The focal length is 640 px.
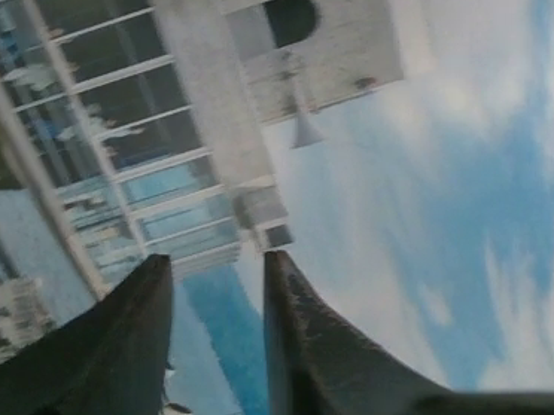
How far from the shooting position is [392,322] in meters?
0.275

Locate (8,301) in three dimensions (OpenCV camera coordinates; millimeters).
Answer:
(-108, 37, 256)

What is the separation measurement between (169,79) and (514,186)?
136mm

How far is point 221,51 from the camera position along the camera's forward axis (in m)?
0.213

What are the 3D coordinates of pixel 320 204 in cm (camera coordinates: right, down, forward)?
(1.6, -0.2, 24.4)

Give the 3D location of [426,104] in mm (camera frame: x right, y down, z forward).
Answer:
(53, -37, 228)

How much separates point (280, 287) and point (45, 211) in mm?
150

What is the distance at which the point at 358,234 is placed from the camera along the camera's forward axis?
252 mm

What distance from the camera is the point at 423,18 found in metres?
0.213

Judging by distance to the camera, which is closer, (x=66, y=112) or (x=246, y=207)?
(x=66, y=112)

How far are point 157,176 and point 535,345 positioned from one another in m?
0.180

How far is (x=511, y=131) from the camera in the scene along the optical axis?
0.236 m

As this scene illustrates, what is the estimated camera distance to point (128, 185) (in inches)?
9.24

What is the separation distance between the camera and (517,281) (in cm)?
27.0

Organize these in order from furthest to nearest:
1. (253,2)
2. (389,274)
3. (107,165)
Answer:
(389,274), (107,165), (253,2)

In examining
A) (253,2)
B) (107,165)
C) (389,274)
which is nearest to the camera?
(253,2)

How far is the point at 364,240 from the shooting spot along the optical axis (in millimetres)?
254

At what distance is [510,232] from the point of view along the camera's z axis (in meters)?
0.257

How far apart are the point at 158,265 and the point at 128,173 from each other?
0.109 m

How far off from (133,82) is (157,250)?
0.223ft

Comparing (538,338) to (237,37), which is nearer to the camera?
(237,37)

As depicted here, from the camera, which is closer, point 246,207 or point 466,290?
point 246,207

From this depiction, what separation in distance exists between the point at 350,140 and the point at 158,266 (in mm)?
120
